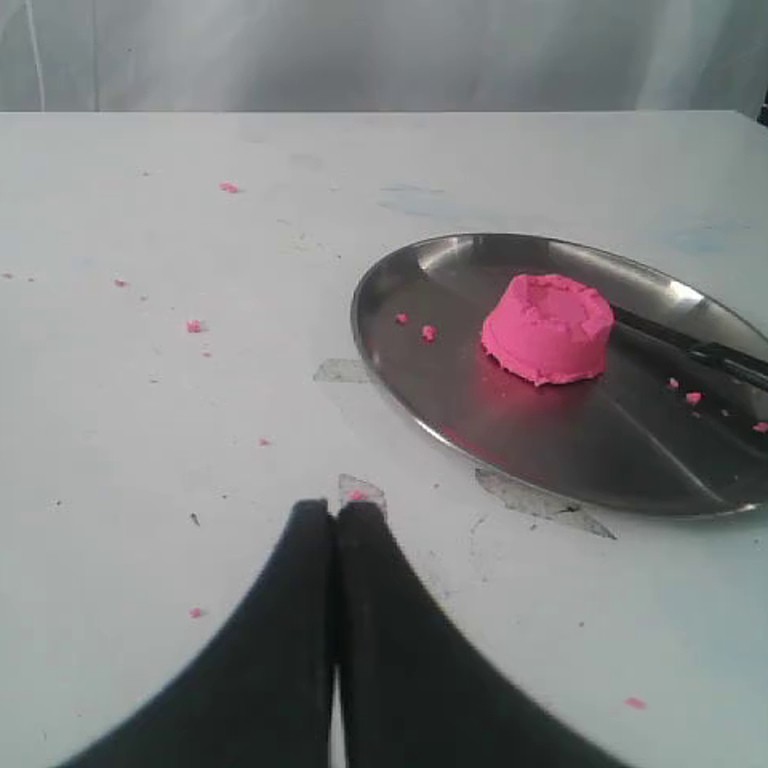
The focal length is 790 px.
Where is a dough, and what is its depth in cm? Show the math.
Location: (548, 328)
Edges: (485, 317), (609, 343)
Span in pixels = √((609 − 485)² + (343 − 317)²) = 127 px
True span ≈ 6.9 cm
Depth = focal length × true span / span in pixels = 790 × 6.9 / 127 = 42.9 cm
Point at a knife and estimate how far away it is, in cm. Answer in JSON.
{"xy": [752, 373], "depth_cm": 43.5}
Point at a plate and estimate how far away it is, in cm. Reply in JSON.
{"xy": [568, 456], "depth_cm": 39.6}
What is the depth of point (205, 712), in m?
0.066
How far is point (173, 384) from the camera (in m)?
0.401
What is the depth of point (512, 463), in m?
0.385
